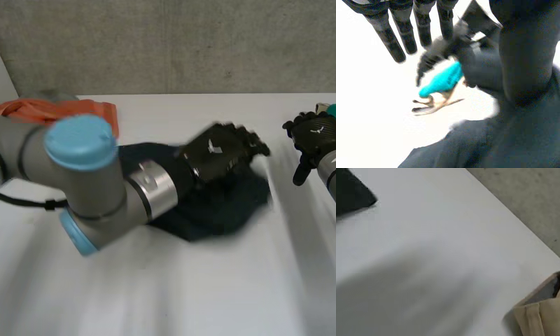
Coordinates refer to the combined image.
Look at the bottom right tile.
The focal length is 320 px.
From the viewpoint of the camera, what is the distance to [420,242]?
0.325 metres

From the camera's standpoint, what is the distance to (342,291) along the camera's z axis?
22.1 cm

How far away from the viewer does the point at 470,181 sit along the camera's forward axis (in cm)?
57.9

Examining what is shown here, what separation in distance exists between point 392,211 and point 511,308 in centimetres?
16.0

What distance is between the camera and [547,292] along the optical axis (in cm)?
37.5

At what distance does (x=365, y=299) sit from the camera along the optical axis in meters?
0.229

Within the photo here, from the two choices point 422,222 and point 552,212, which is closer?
point 422,222

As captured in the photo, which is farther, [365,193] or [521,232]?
[521,232]

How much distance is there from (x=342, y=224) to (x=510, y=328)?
180mm

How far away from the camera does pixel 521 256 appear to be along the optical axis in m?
0.471

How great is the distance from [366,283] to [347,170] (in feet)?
0.498

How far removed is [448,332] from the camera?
10.04 inches

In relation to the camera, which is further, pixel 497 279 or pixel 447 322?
pixel 497 279

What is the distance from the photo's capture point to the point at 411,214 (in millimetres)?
355

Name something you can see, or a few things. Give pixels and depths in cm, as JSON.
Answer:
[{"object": "dark garment", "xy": [346, 194], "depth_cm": 30.6}]

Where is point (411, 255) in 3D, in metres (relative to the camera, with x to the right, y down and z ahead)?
(-0.033, 0.003, 0.300)

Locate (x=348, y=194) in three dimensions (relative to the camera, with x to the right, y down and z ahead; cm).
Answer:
(-9.2, -5.3, 30.8)

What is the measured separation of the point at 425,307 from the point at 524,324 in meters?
0.088
